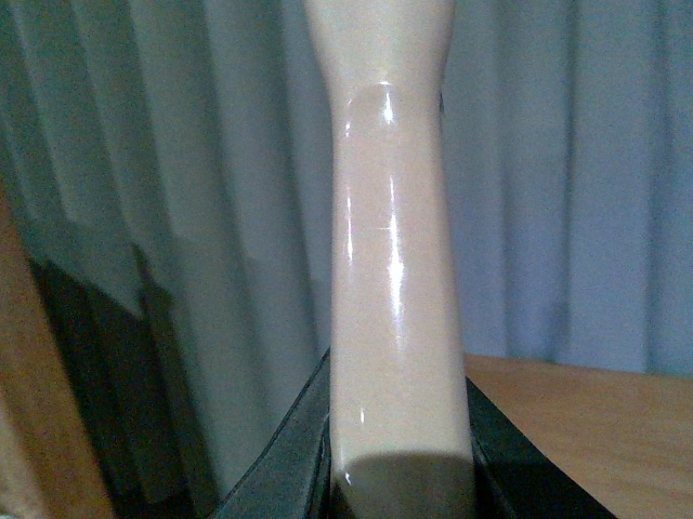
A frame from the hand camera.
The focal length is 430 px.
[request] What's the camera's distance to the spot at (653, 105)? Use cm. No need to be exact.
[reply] 52
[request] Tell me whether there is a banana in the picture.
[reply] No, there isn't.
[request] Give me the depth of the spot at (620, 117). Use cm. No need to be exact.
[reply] 53
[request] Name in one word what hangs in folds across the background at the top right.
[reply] Curtain
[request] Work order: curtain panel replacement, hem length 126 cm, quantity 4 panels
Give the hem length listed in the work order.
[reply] The hem length listed is 126 cm.
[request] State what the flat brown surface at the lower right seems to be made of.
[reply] It looks like wood.
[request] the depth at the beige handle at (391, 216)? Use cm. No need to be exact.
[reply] 8
